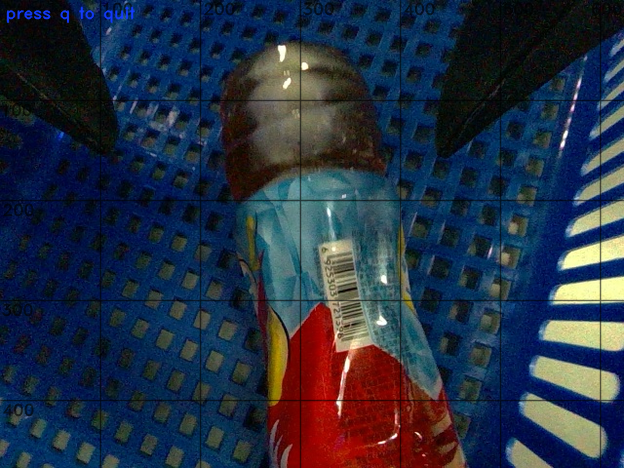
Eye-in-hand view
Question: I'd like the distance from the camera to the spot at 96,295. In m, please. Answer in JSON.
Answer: {"estimate_m": 0.188}

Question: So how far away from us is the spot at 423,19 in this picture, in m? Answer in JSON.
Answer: {"estimate_m": 0.198}

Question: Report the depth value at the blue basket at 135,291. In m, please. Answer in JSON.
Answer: {"estimate_m": 0.187}

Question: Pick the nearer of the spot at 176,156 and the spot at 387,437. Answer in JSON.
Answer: {"estimate": "spot at 387,437"}

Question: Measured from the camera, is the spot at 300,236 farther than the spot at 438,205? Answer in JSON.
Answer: {"estimate": false}

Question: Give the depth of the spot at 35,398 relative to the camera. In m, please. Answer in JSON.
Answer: {"estimate_m": 0.180}

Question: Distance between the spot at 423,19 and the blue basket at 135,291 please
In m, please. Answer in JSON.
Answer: {"estimate_m": 0.199}

